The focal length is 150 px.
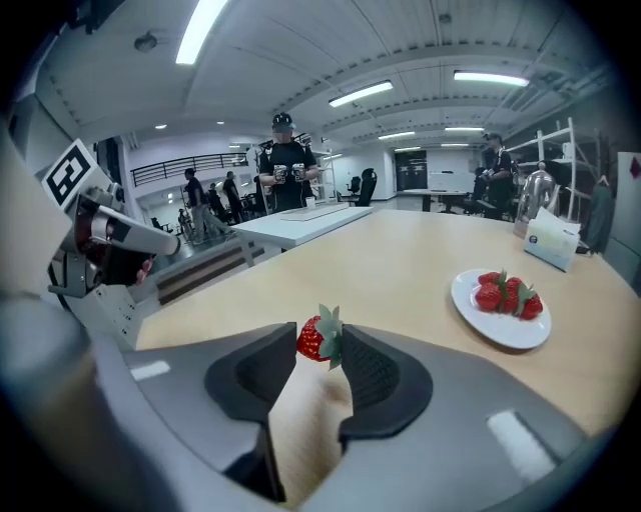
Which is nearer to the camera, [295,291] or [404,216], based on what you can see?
[295,291]

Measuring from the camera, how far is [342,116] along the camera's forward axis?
3248 mm

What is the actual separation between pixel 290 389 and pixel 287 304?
0.12 meters

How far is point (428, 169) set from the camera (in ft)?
14.36

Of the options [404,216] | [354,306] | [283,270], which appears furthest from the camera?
[404,216]

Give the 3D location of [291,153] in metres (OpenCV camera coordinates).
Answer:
(-0.247, -0.854, 1.167)

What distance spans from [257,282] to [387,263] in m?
0.26

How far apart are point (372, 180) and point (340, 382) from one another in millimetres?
2207

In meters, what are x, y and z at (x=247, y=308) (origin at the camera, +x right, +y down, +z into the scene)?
(-0.114, 0.089, 0.217)

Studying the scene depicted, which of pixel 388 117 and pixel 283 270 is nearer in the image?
pixel 283 270

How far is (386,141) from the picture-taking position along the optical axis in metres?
4.42

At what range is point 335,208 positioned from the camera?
869 millimetres

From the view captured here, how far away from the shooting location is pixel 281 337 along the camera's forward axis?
8.6cm

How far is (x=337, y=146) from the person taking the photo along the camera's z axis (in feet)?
15.18

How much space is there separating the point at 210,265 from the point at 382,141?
240.49 inches

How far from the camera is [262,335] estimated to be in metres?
0.08

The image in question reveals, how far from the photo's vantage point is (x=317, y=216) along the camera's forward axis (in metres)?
0.77
